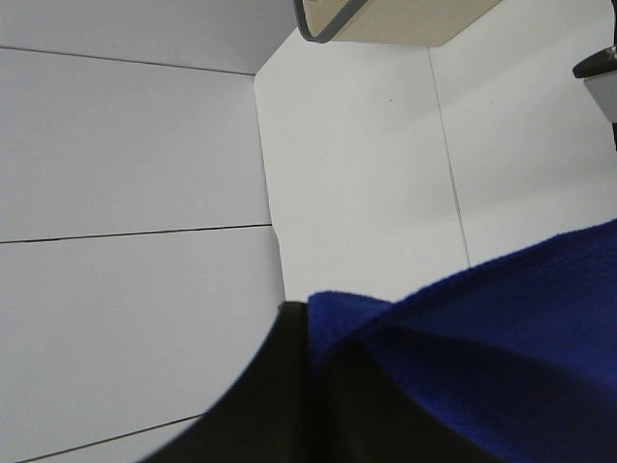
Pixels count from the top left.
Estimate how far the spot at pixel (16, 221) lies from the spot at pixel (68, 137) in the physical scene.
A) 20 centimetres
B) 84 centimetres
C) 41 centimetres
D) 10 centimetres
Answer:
A) 20 centimetres
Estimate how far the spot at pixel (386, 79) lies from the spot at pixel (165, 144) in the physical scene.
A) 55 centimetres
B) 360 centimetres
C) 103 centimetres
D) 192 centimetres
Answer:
A) 55 centimetres
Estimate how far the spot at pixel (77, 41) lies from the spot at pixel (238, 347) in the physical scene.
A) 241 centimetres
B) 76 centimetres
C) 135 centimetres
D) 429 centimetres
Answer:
B) 76 centimetres
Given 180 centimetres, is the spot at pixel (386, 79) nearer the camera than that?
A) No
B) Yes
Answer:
B) Yes
